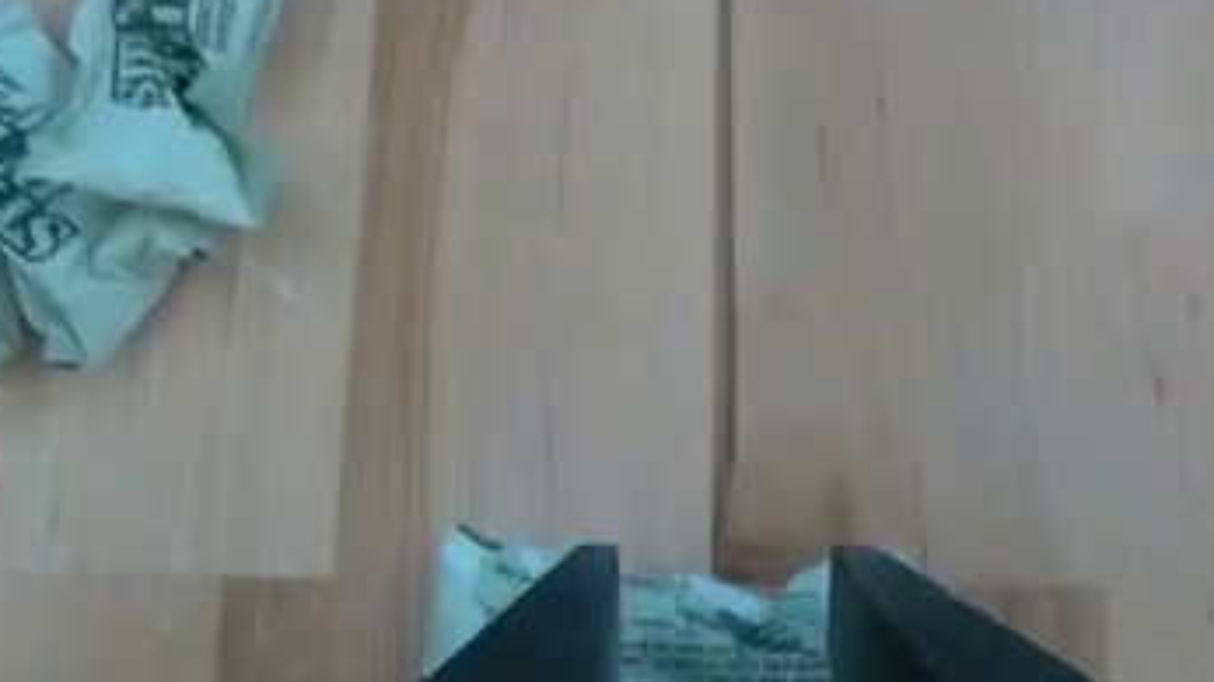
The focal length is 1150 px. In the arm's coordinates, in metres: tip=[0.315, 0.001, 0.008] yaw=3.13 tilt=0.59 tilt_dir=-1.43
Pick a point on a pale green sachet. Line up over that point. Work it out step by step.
Pale green sachet: at (152, 145)
Spot straight below the gripper: (750, 617)
Error right in the image ≈ -0.065 m
Error up in the image ≈ 0.051 m
Image right, in the arm's axes = (cos(yaw), sin(yaw)) = (cos(3.13), sin(3.13)) = (-1.000, 0.012)
Image up, in the arm's axes = (-sin(yaw), cos(yaw)) = (-0.012, -1.000)
Move = error right × image right + error up × image up = -0.065 × (-1.000, 0.012) + 0.051 × (-0.012, -1.000) = (0.064, -0.052) m
Goal = tip + move = (0.315, 0.001) + (0.064, -0.052) = (0.379, -0.051) m
Distance to move = √(0.064² + (-0.052)²) = 0.082 m
Lined up before moving (within 0.02 m)? 0.082 ≥ 0.02, so no
